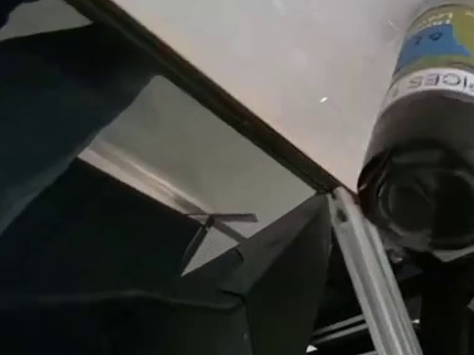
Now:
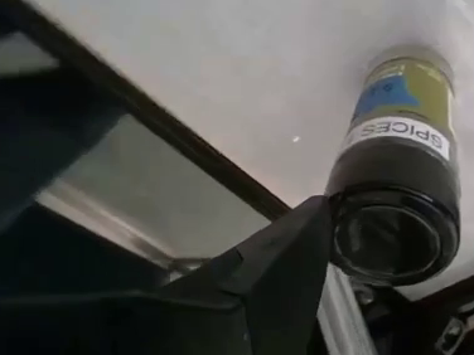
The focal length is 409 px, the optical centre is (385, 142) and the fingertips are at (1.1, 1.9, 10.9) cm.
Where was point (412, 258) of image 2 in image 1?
[458, 222]
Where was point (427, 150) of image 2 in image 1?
out of view
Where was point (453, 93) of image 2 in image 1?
out of view
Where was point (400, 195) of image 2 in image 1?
[450, 155]
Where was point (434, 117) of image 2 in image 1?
out of view
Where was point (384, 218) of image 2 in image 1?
[433, 180]
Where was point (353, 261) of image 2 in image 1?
[397, 223]
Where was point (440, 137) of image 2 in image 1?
out of view
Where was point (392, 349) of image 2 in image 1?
[422, 308]
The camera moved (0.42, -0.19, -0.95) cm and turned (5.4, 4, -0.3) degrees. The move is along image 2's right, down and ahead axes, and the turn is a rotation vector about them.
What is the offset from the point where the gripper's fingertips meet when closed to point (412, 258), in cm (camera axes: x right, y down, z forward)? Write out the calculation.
Match in image 1: (458, 222)
Lens distortion: small
Corrected for the turn = (458, 222) rotated by (-5.4, -4, 0.3) degrees = (430, 262)
Disparity in x = 430 - 412 = 18 px
Pixels from centre = 430 - 385 = 45 px
Depth = (focal length × move right - pixels from centre × move ahead) / disparity = (409 × 0.42 - 45 × (-0.95)) / 18 = (171.78 - (-42.75)) / 18 = 214.53 / 18 = 11.9 cm
Right of the camera = (x - centre x) × depth / focal length = (412 - 385) × 11.9 / 409 = 0.8 cm
Down from the camera = (y - centre y) × depth / focal length = (258 - 142) × 11.9 / 409 = 3.4 cm
From the fingertips = (right, down, depth) - fingertips = (0.8, 3.4, 11.9) - (1.1, 1.9, 10.9) = (-0.3, 1.5, 1.0) cm
Would the fingertips close on that exact spot? maybe
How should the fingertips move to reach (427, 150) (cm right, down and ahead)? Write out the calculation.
Match in image 1: out of view, so can't triangulate
Estimated depth ≈ 13.2 cm
Right of the camera = (x - centre x) × depth / focal length = (427 - 385) × 13.2 / 409 = 1.4 cm
Down from the camera = (y - centre y) × depth / focal length = (150 - 142) × 13.2 / 409 = 0.3 cm
From the fingertips = (right, down, depth) - fingertips = (1.4, 0.3, 13.2) - (1.1, 1.9, 10.9) = (0.3, -1.6, 2.3) cm
Would the fingertips close on that exact spot? no
